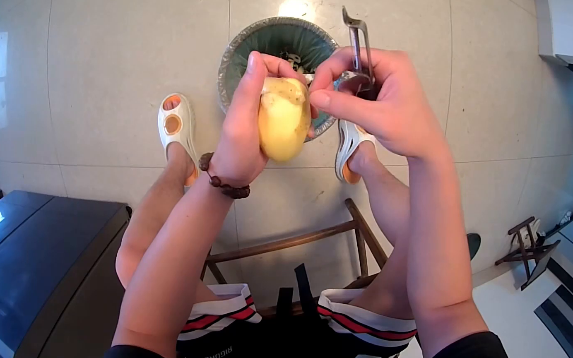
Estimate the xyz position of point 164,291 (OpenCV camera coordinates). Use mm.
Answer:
(-134, 130, 243)

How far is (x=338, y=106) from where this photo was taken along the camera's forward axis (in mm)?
192

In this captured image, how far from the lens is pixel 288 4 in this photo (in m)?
0.624

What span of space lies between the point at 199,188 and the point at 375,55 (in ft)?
0.641

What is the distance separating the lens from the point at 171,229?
0.239 meters

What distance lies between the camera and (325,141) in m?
0.808

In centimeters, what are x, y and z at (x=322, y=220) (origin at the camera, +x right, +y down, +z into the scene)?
(13.3, 15.5, 93.4)

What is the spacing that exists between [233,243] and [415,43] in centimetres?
97.8

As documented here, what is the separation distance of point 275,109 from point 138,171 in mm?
787

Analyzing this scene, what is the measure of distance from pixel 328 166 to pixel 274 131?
0.638m

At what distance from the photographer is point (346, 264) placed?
106.0 centimetres

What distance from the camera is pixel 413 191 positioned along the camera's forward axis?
0.812 feet

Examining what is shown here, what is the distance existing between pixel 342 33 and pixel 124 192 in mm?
953

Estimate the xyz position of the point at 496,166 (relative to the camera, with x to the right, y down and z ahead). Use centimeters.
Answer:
(100.5, -2.0, 91.1)

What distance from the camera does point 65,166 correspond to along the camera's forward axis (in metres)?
0.776

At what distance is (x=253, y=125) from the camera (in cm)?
19.9

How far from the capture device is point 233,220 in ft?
2.949

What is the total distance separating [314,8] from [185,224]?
699mm
